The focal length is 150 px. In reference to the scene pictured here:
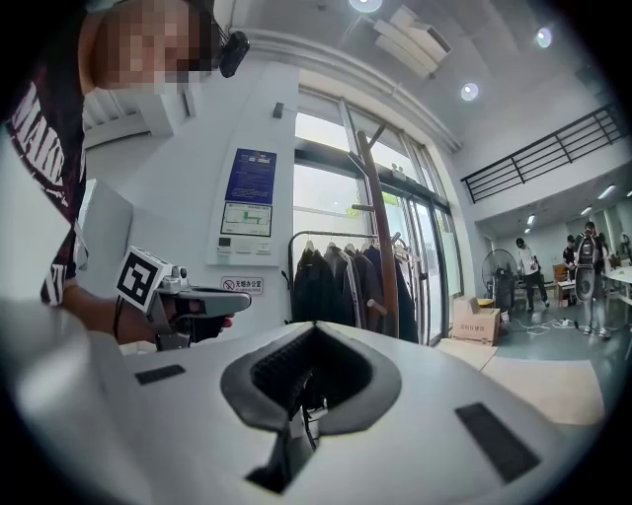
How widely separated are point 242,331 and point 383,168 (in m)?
2.424

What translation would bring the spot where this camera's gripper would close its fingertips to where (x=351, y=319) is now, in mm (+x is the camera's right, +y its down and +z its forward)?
(176, 265, 544)

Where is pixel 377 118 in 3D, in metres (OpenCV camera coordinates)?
(1.382, -2.918, 2.499)

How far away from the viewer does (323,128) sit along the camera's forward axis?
1834 millimetres

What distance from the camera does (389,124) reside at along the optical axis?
8.619 ft

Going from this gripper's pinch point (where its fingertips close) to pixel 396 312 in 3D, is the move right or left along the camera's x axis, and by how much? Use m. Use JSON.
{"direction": "right", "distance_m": 0.204}

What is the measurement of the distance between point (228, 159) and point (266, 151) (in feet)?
0.928

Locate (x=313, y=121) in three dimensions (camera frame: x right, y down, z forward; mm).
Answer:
(-21, -1917, 1801)

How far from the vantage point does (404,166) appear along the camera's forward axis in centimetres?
252.2

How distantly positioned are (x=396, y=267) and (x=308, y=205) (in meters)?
0.980

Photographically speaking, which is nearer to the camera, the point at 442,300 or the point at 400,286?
the point at 400,286

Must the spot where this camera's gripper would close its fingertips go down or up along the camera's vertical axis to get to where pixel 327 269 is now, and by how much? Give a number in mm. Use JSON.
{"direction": "down", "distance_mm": 39}

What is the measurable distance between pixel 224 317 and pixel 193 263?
29.05 inches

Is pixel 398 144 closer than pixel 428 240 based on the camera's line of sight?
No

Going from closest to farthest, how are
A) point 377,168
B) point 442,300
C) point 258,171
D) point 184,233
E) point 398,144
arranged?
point 184,233, point 258,171, point 377,168, point 442,300, point 398,144

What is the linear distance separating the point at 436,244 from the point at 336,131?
250.3 cm

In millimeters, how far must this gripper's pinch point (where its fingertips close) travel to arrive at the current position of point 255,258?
792

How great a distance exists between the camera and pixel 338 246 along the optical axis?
3.362ft

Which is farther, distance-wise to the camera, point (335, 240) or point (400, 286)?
point (335, 240)

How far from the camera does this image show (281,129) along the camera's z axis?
1069 mm

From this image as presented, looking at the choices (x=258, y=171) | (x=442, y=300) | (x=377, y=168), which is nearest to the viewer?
(x=258, y=171)

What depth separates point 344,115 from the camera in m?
1.997

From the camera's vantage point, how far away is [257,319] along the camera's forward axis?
79.7 centimetres

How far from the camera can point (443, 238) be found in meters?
2.350

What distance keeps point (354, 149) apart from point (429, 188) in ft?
6.397

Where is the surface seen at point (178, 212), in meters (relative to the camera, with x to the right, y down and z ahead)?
(-0.843, -0.238, 0.714)

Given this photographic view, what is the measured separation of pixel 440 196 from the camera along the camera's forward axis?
8.350 feet
